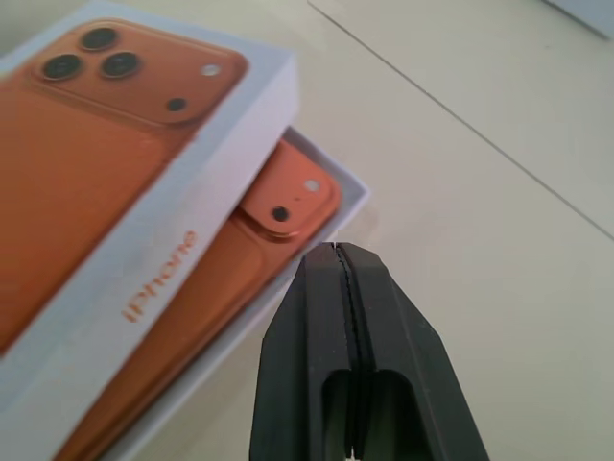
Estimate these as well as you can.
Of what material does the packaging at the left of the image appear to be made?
Cardboard or stiff paper.
closest to cam between the white box near (357, 199) and the phone near (287, 206)?
The phone is closer.
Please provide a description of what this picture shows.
The picture shows an orange phone lying in an open white iPhone box, with the lid resting partly over it on a pale surface and dark gripper fingers in the foreground.
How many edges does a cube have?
A cube has twelve edges.
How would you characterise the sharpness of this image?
The image is rather soft and slightly blurred overall.
distance camera the surface at (193, 197)
Estimated at 120 mm.
